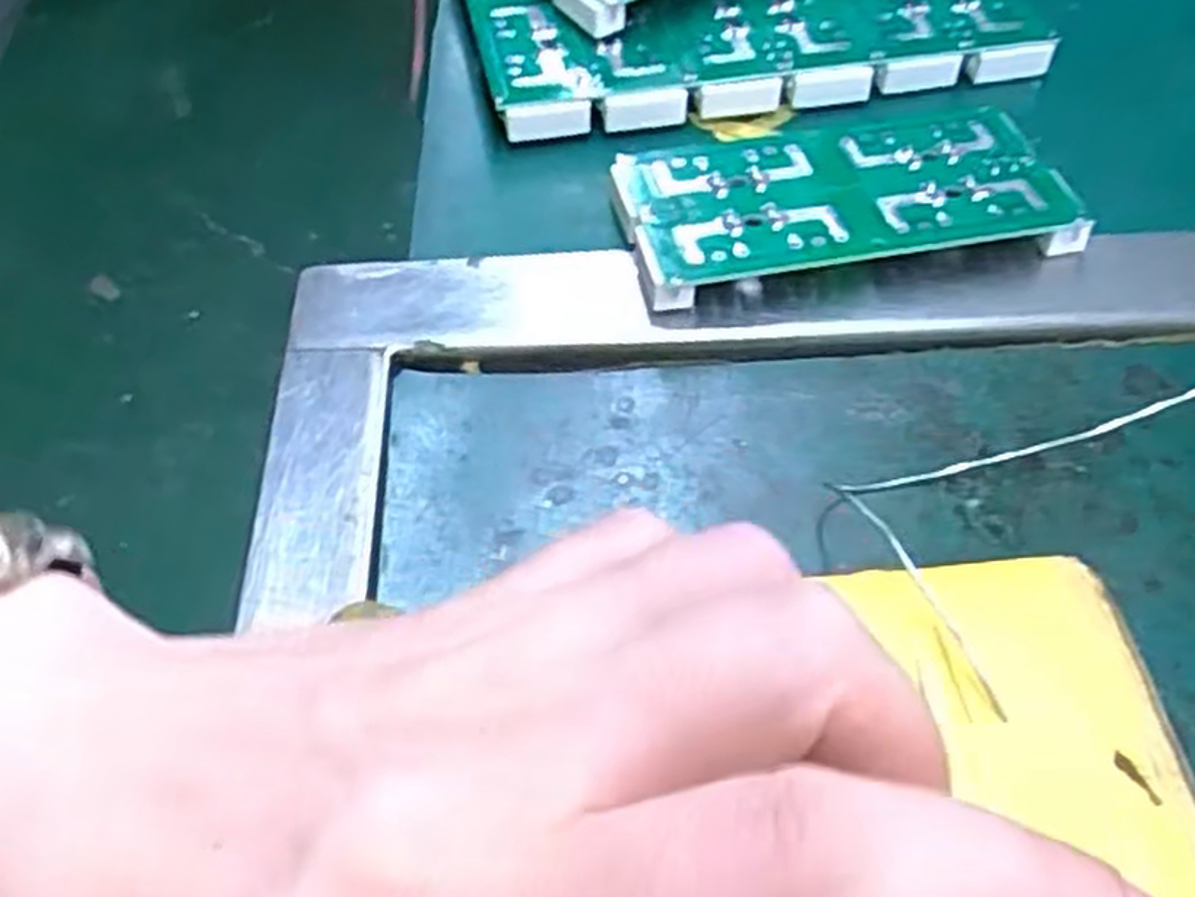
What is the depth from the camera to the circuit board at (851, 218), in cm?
26.9
